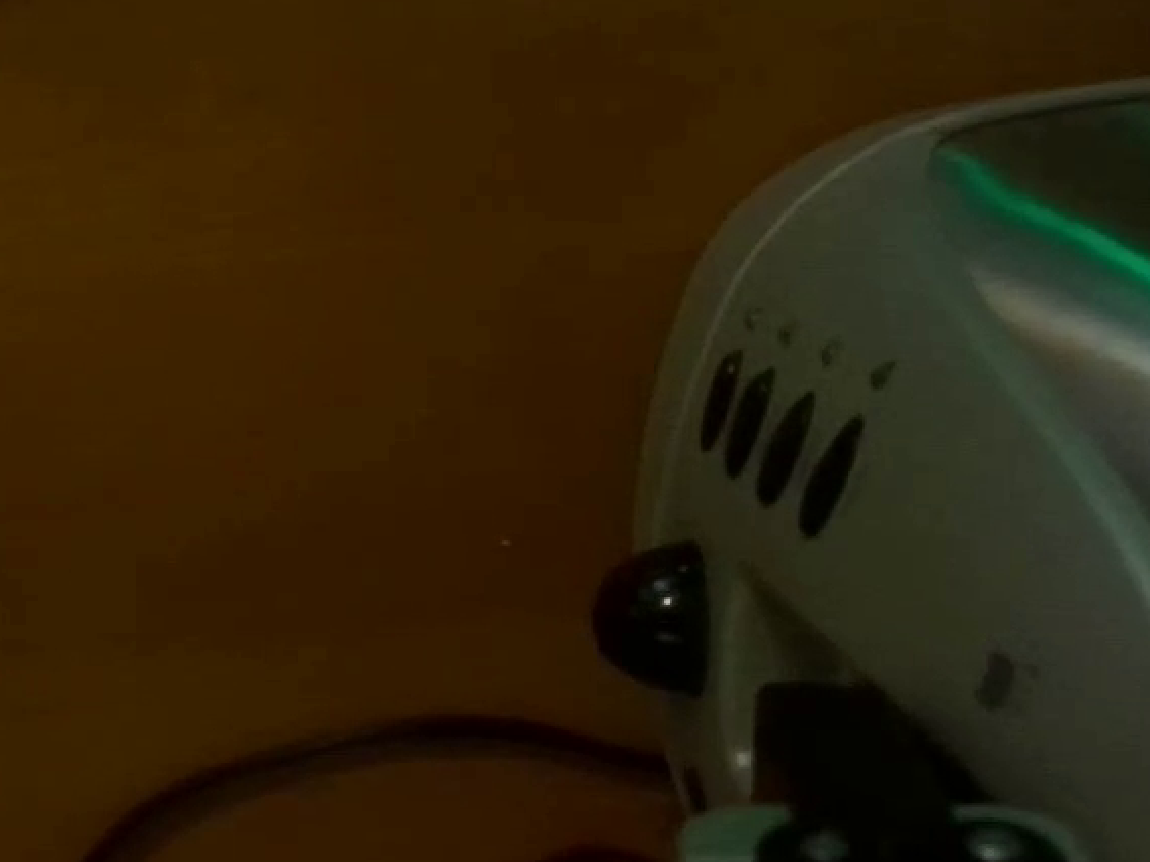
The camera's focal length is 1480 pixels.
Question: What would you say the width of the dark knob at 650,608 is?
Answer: 0.019 m

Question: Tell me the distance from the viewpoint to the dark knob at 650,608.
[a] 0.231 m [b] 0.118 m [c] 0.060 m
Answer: a

